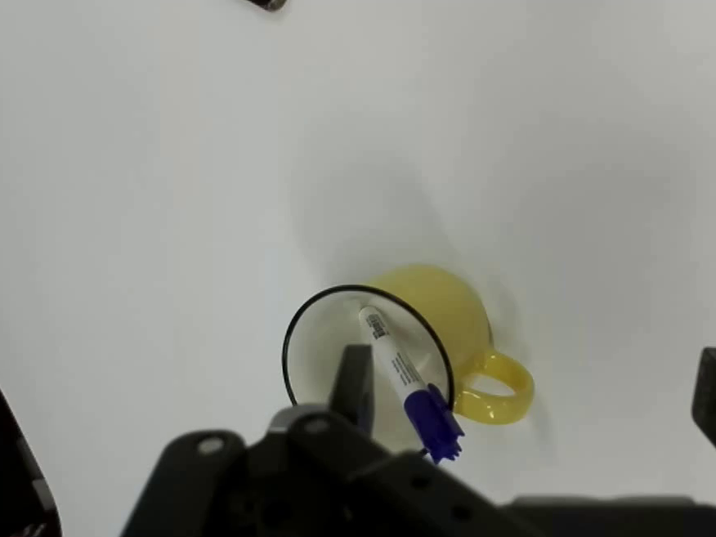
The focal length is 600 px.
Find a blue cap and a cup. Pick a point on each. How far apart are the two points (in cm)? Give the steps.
Blue cap: at (427, 407), depth ≈ 28.8 cm
Cup: at (427, 303), depth ≈ 30.7 cm
Difference across the image ≈ 5.0 cm
Depth difference = 30.7 − 28.8 = 1.9 cm
Straight-line distance = √(difference across the image² + depth difference²) = √(5.0² + 1.9²) = 5.3 cm
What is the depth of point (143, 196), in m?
0.44
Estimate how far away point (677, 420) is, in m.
0.34
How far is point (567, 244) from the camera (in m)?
0.33
